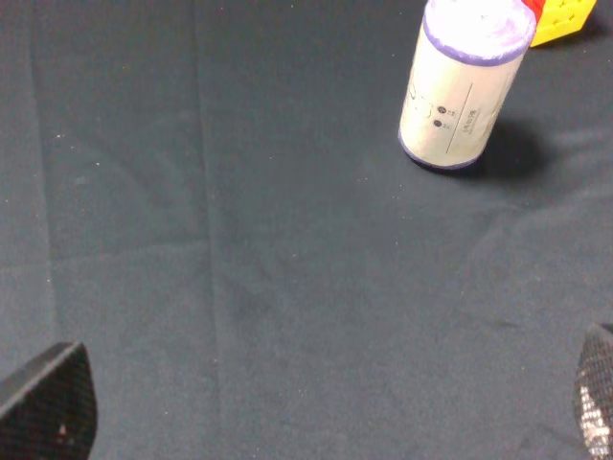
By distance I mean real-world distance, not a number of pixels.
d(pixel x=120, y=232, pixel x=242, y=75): 17cm
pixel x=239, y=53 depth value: 49cm
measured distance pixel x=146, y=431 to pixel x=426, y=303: 19cm
